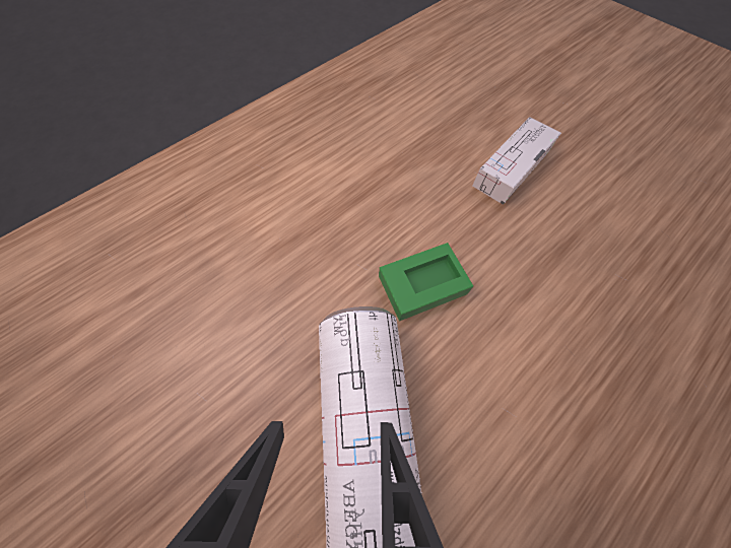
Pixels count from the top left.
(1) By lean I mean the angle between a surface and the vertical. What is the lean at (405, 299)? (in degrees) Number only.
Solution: 90
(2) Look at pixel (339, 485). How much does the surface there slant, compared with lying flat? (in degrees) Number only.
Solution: 39
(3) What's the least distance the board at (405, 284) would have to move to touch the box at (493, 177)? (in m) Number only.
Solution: 0.08
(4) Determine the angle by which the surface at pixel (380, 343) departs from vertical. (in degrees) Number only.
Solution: 63
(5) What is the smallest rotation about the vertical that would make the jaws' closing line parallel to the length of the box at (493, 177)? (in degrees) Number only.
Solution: 49
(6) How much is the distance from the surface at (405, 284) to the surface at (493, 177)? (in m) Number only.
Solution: 0.13
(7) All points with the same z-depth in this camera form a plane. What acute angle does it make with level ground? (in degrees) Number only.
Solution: 25
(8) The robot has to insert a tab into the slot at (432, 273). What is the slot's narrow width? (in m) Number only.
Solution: 0.02
